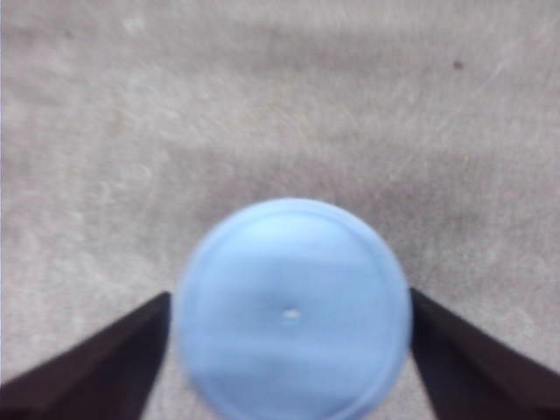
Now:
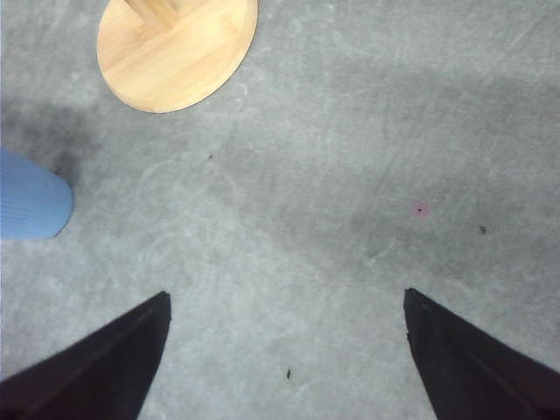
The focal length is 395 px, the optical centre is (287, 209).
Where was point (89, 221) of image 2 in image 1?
out of view
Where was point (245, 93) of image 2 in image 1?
out of view
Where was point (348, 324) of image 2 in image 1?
out of view
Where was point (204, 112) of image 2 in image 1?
out of view
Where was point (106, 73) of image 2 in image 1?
out of view
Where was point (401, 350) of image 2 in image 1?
out of view
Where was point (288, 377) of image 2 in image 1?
out of view
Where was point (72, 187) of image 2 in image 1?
out of view
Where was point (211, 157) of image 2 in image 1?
out of view
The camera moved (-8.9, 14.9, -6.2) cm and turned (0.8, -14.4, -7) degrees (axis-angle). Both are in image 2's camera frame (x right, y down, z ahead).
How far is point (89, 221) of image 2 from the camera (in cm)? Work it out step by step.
In image 1: out of view, so can't triangulate
Depth ≈ 32.7 cm
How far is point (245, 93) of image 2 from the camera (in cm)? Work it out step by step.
In image 1: out of view, so can't triangulate
Depth ≈ 30.8 cm
